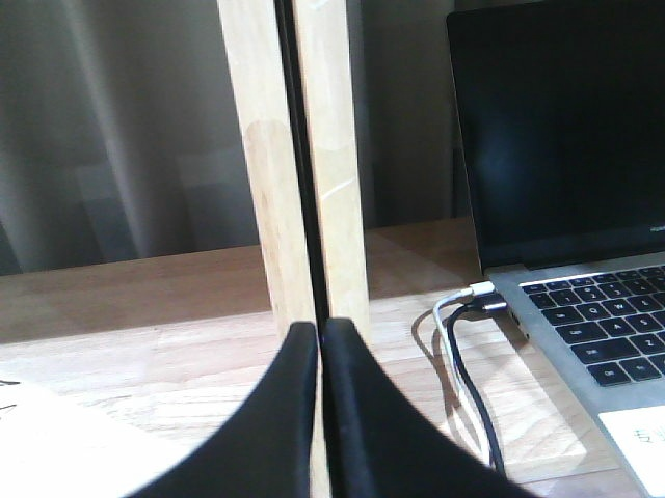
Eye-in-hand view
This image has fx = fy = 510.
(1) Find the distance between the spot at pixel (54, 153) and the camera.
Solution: Approximately 56 cm
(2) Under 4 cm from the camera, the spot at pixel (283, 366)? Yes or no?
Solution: No
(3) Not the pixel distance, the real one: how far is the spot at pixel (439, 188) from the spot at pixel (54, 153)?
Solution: Approximately 43 cm
